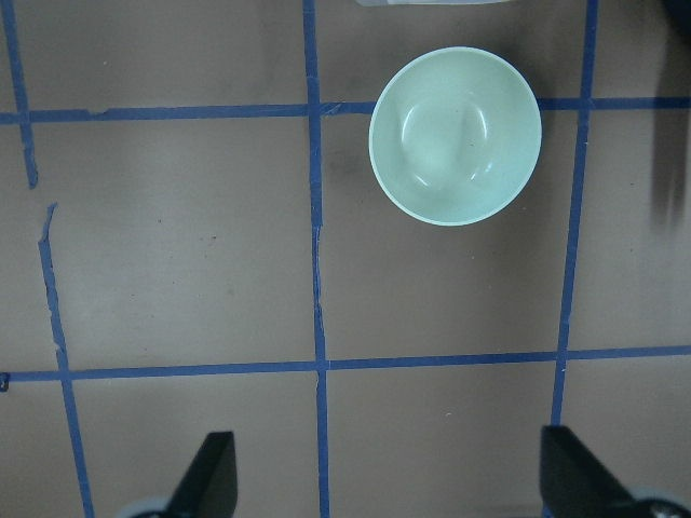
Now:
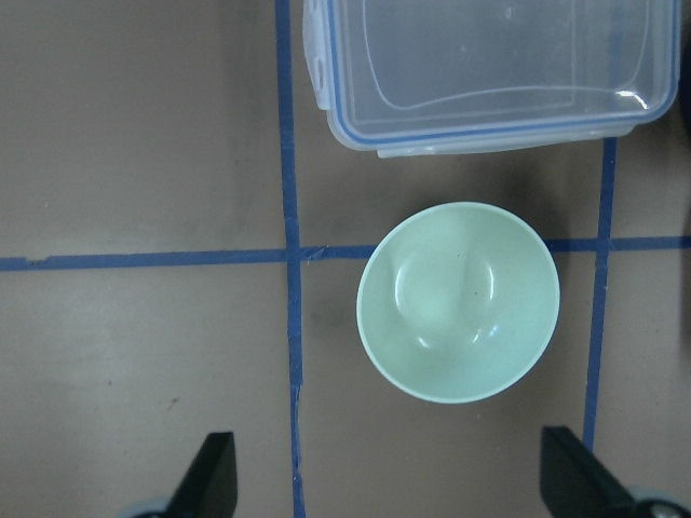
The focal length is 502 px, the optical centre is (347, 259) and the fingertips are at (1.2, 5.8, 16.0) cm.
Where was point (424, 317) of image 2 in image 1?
[427, 163]
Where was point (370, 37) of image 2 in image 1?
out of view
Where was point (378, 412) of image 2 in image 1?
[387, 251]
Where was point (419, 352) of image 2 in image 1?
[423, 191]
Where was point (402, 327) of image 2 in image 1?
[408, 170]
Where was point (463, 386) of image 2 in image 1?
[459, 215]
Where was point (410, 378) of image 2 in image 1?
[416, 208]
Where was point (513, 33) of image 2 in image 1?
out of view
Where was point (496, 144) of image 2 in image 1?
out of view
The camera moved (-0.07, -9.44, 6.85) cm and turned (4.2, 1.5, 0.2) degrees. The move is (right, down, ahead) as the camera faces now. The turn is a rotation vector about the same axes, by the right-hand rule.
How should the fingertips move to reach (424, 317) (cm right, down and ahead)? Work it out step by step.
Match in image 1: (427, 163)
Lens distortion: small
Without the rotation = (427, 163) rotated by (-4.2, -1.5, -0.2) degrees = (412, 201)
Shift in y = 201 - 317 = -116 px
Pixels from centre = 201 - 259 = -58 px
Depth = (focal length * move down - pixels from centre * move ahead) / shift = (502 * (-9.44) - (-58) * 6.85) / (-116) = (-4738.88 - (-397.3)) / (-116) = -4341.58 / (-116) = 37.4 cm
Right of the camera = (x - centre x) * depth / focal length = (424 - 347) * 37.4 / 502 = 5.7 cm
Down from the camera = (y - centre y) * depth / focal length = (317 - 259) * 37.4 / 502 = 4.3 cm
Offset = (right, down, depth) - fingertips = (5.7, 4.3, 37.4) - (1.2, 5.8, 16.0) = (4.5, -1.5, 21.4) cm
Would closing now pinch that exact spot? no
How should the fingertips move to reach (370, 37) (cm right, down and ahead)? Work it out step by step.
Match in image 1: out of view, so can't triangulate
Estimated depth ≈ 27.9 cm
Right of the camera = (x - centre x) * depth / focal length = (370 - 347) * 27.9 / 502 = 1.3 cm
Down from the camera = (y - centre y) * depth / focal length = (37 - 259) * 27.9 / 502 = -12.3 cm
Offset = (right, down, depth) - fingertips = (1.3, -12.3, 27.9) - (1.2, 5.8, 16.0) = (0.1, -18.1, 11.9) cm
Would closing now pinch that exact spot? no
